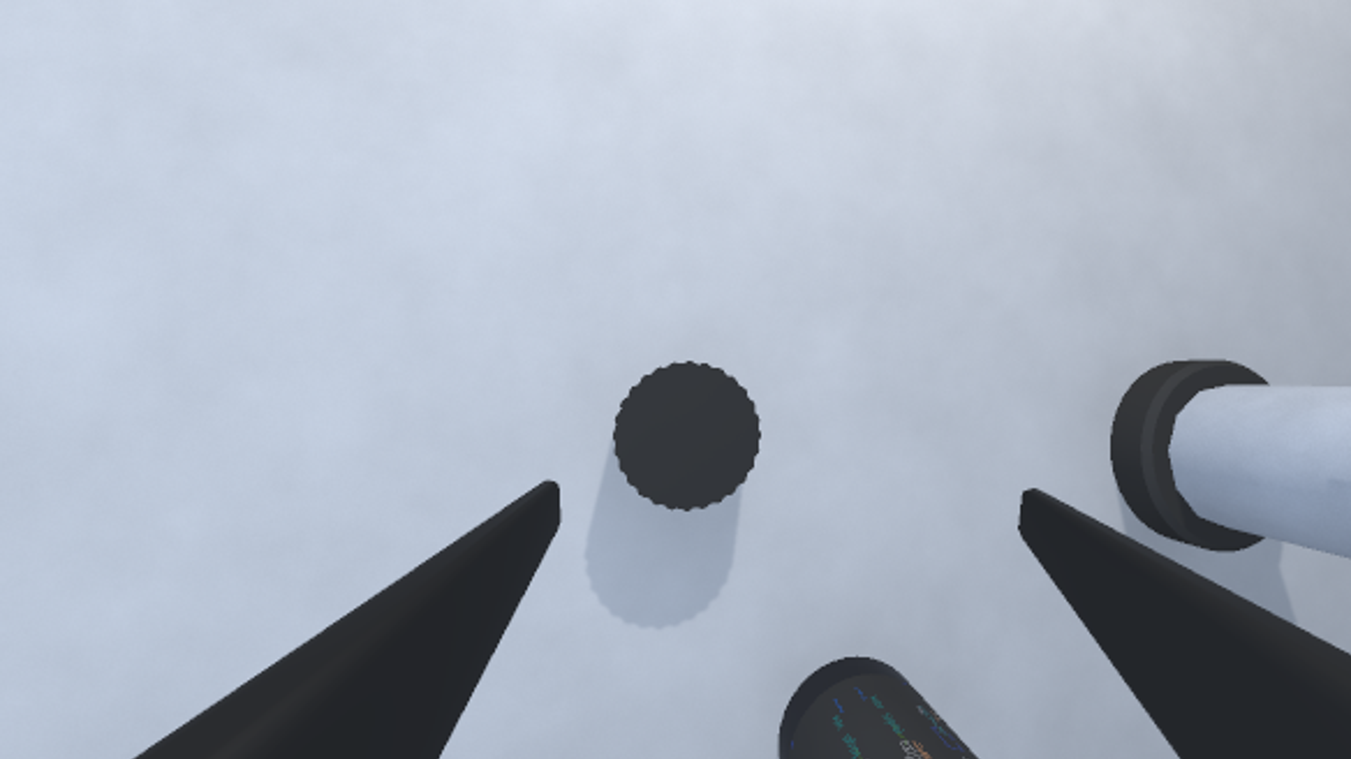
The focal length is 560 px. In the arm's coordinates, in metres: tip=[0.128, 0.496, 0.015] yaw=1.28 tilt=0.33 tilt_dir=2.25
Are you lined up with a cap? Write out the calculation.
Cap: pixel (685, 436)
Spot straight below the gripper: (728, 457)
Gap right in the picture ≈ -0.016 m
Gap up in the picture ≈ 0.009 m
Picture right, in the arm's axes = (cos(yaw), sin(yaw)) = (cos(1.28), sin(1.28)) = (0.287, 0.958)
Picture up, in the arm's axes = (-sin(yaw), cos(yaw)) = (-0.958, 0.287)
Move = gap right × picture right + gap up × picture up = -0.016 × (0.287, 0.958) + 0.009 × (-0.958, 0.287) = (-0.013, -0.013) m
New position = tip + move = (0.128, 0.496) + (-0.013, -0.013) = (0.115, 0.483) m
Length of the move = √((-0.013)² + (-0.013)²) = 0.018 m
Lined up (within 0.02 m)? 0.018 < 0.02, so yes
